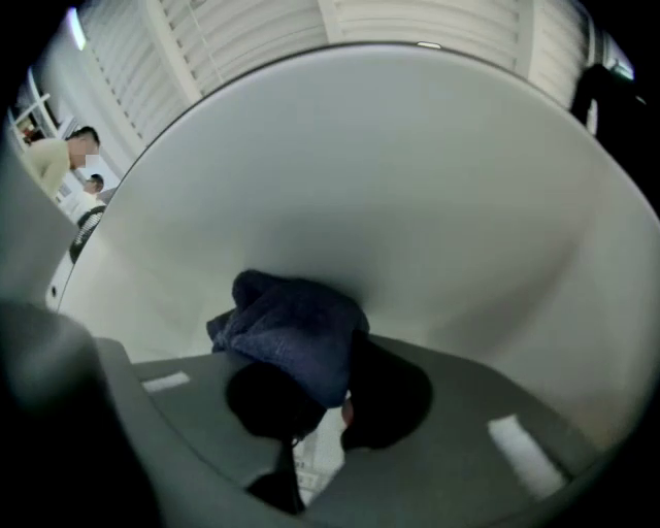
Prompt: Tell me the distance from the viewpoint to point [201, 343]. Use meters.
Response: Roughly 0.185 m from the viewpoint.

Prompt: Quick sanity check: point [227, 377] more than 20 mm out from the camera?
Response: yes

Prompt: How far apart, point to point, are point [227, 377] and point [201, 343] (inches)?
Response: 9.3 in or so.

